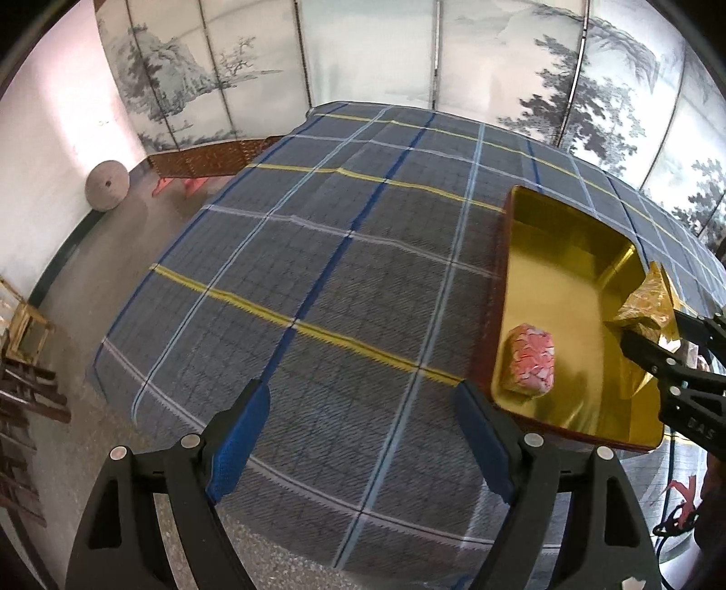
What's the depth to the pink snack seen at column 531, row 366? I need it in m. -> 0.163 m
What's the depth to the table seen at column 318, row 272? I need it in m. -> 0.246 m
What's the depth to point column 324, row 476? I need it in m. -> 0.156 m
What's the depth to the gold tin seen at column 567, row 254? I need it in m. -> 0.249 m
